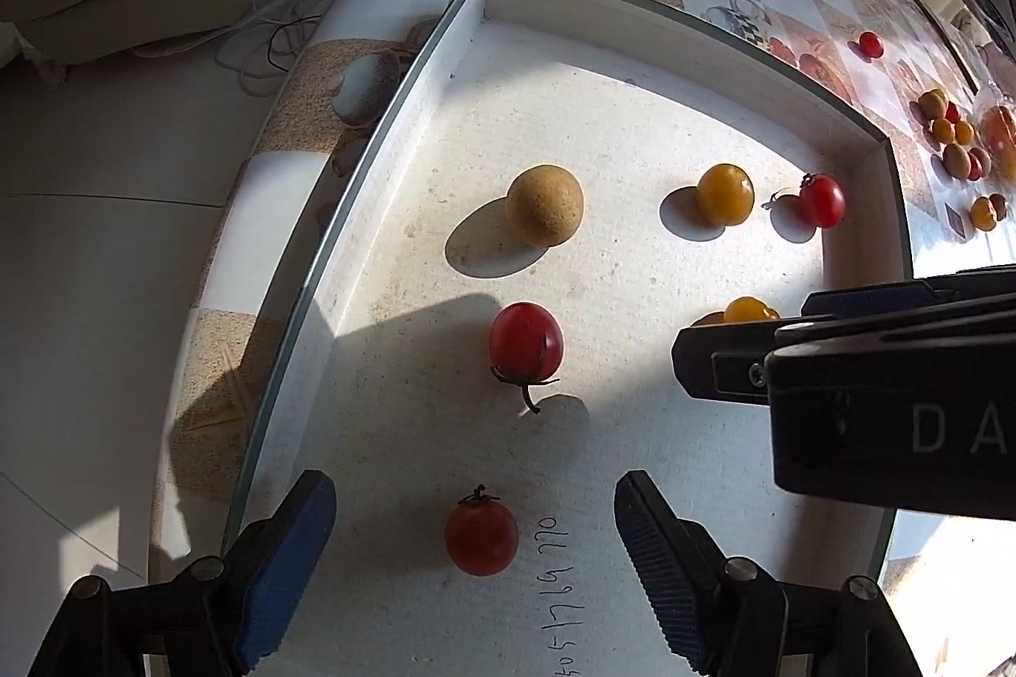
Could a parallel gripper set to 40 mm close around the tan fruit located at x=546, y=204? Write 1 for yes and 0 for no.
1
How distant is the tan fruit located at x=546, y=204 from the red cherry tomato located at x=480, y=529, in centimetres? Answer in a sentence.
Measured in 3D, the distance from the red cherry tomato located at x=480, y=529 to the tan fruit located at x=546, y=204 is 9.4 cm.
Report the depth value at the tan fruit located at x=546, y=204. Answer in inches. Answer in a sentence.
In camera coordinates, the tan fruit located at x=546, y=204 has a depth of 5.1 in.
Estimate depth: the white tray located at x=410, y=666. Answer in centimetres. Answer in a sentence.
Seen from the camera, the white tray located at x=410, y=666 lies at a depth of 12.6 cm.
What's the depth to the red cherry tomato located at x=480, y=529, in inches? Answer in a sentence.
The red cherry tomato located at x=480, y=529 sits 4.7 in from the camera.
